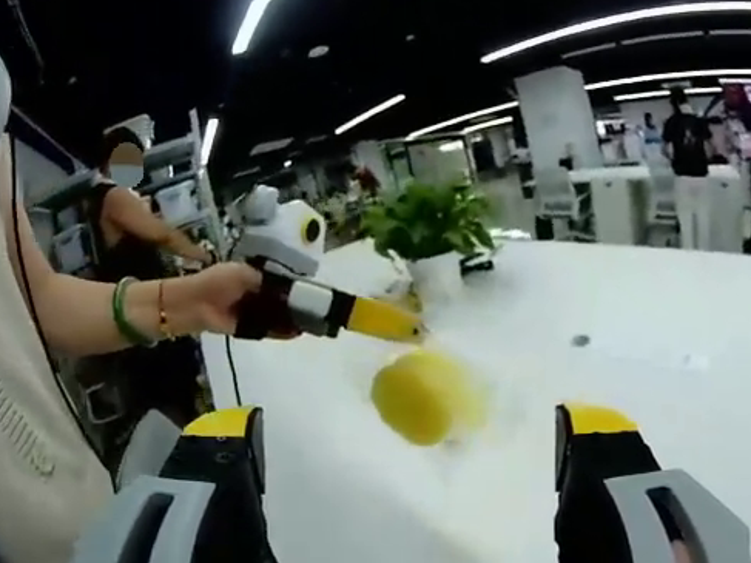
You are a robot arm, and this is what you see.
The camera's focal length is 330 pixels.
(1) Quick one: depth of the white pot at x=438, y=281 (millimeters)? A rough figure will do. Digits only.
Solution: 870
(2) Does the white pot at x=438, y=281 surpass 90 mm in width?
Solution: Yes.
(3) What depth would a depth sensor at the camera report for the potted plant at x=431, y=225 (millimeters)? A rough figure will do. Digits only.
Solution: 814
